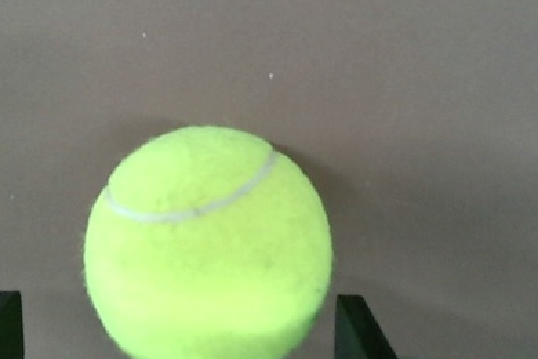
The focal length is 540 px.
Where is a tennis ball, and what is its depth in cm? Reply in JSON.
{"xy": [207, 243], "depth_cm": 14.2}
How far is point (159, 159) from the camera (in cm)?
15.5
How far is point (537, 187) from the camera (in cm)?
15.8
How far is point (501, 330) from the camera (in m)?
0.167
